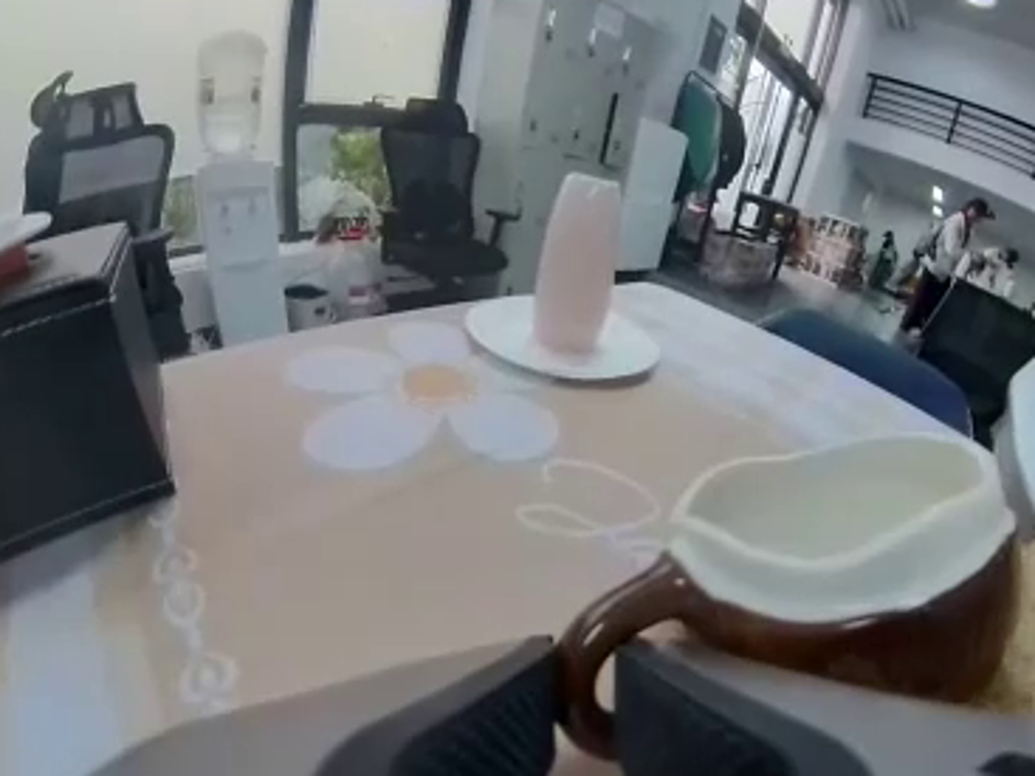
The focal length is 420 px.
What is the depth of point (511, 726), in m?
0.085
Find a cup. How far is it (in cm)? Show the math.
Pixel: (576, 269)
Opposite edges: (540, 258), (612, 270)
Size in pixels = √((612 - 540)² + (270 - 258)²) = 73 px
Real size ≈ 5.3 cm
Distance from the camera = focal length × real size / size in pixels = 420 × 5.3 / 73 = 30.5 cm
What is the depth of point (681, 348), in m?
0.383
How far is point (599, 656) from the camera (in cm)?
10.8
